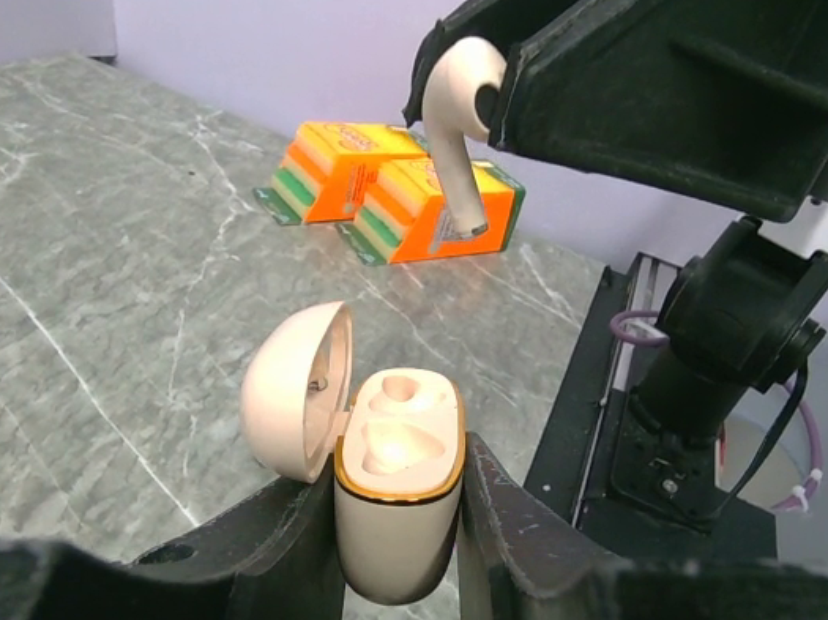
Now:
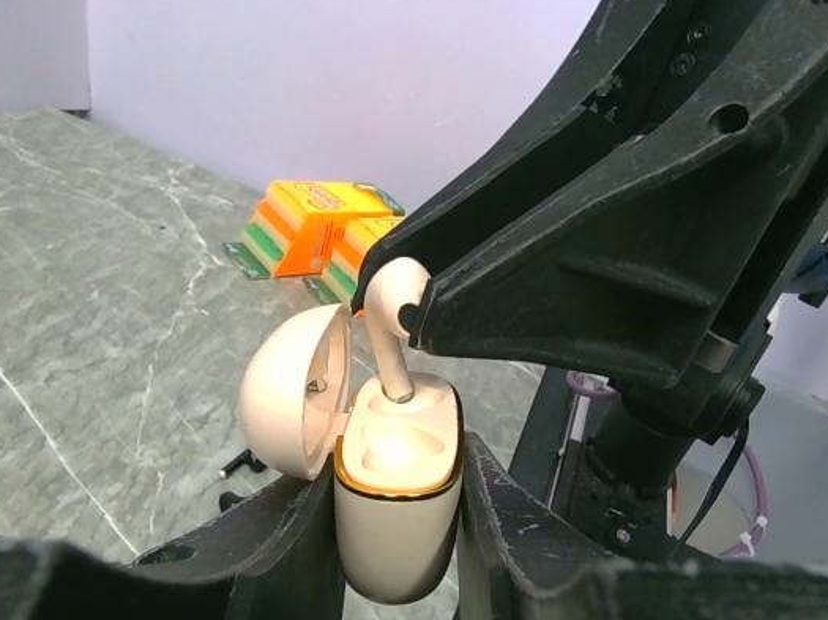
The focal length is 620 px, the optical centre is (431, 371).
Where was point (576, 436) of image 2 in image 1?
[619, 385]
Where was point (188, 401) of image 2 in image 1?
[220, 346]
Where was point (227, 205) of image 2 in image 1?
[257, 151]
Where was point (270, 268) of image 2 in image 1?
[301, 214]
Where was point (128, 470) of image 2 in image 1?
[161, 414]
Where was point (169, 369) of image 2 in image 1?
[200, 314]
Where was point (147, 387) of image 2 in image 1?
[178, 331]
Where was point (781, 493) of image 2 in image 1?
out of view
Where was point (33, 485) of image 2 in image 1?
[68, 426]
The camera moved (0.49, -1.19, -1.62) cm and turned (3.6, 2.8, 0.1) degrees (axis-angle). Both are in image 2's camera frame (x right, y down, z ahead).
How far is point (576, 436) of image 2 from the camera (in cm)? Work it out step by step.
In image 1: (619, 385)
Lens distortion: small
Without the rotation = (619, 385) rotated by (-3.6, -2.8, -0.1) degrees = (587, 423)
Parallax in y = 423 - 436 = -13 px
Pixels from centre = 423 - 371 = 52 px
Depth = (focal length * move down - pixels from centre * move ahead) / parallax = (620 * (-1.19) - 52 * (-1.62)) / (-13) = (-737.8 - (-84.24)) / (-13) = -653.56 / (-13) = 50.3 cm
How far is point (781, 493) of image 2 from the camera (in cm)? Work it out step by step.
In image 1: out of view, so can't triangulate
Depth ~ 53.0 cm
